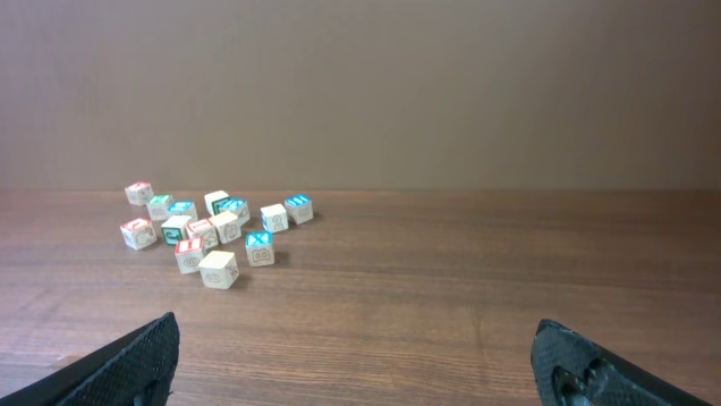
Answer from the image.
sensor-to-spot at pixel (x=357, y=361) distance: 0.309 m.
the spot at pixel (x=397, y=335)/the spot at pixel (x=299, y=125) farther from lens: The spot at pixel (x=299, y=125).
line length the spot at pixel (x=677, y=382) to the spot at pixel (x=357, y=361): 0.244 m.
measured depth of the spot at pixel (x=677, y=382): 0.279 m.
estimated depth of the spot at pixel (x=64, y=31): 0.567 m.
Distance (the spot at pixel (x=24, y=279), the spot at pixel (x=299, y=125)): 0.410 m.
